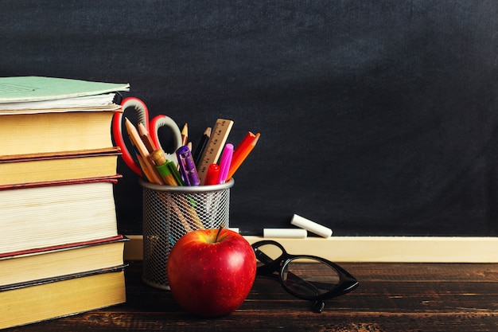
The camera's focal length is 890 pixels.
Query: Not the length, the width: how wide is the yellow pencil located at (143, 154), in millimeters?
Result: 8 millimetres.
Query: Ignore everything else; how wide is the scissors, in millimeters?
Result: 70 millimetres.
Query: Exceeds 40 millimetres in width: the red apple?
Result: Yes.
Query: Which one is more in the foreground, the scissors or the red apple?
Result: The red apple.
